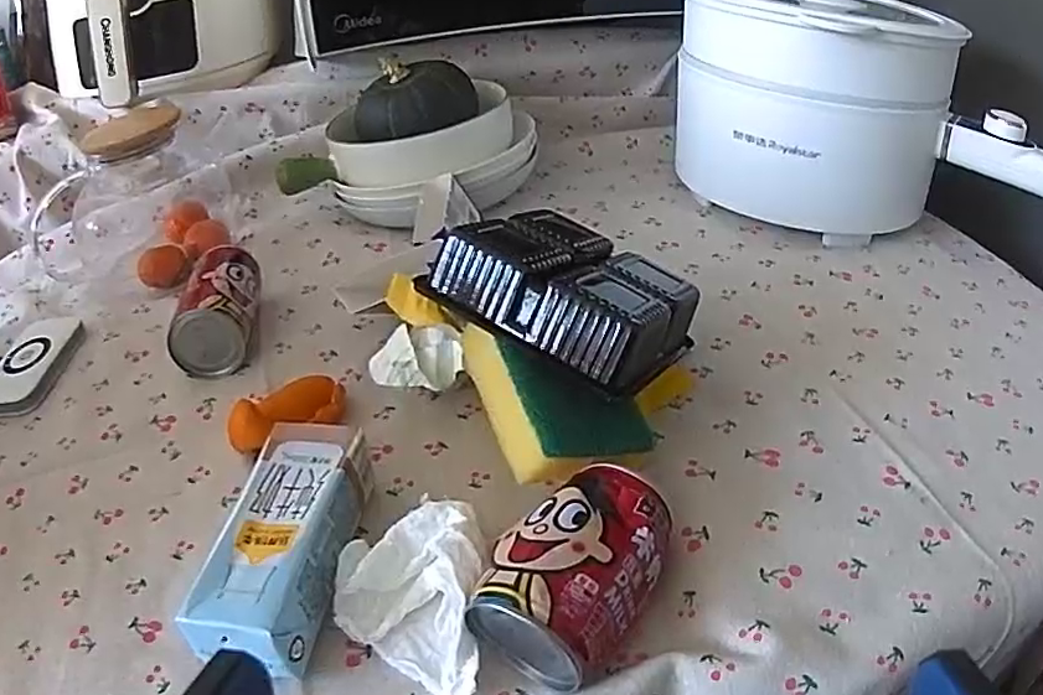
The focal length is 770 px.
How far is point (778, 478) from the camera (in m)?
0.351
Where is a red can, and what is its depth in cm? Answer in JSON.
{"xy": [569, 579], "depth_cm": 26.9}
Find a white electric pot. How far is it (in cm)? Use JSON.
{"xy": [810, 92], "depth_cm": 46.6}
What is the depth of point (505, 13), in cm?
58.0
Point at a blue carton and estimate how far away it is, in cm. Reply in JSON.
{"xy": [259, 595], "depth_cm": 26.9}
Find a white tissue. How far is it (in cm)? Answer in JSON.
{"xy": [404, 590], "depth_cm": 29.8}
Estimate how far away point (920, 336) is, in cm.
45.2
